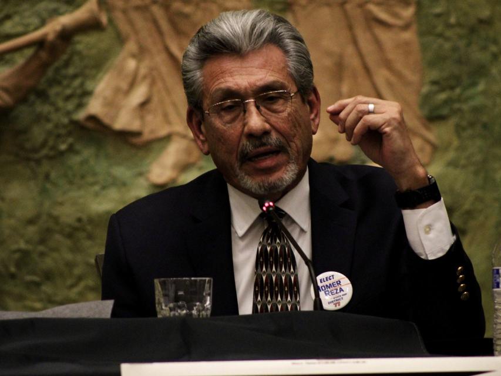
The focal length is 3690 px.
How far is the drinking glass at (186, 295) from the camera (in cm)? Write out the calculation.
Opposite edges: (155, 297), (212, 297)
Physical size parallel to the image plane ≈ 9.6 cm
Apparent size = 212 - 155 = 57 px
Depth = focal length · physical size / apparent size = 3690 · 9.6 / 57 = 621.5 cm
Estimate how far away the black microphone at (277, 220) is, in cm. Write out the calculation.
Opposite edges: (266, 200), (323, 309)
Physical size parallel to the image plane ≈ 20.8 cm
Apparent size = √((323 - 266)² + (309 - 200)²) = 123 px
Depth = focal length · physical size / apparent size = 3690 · 20.8 / 123 = 624.0 cm
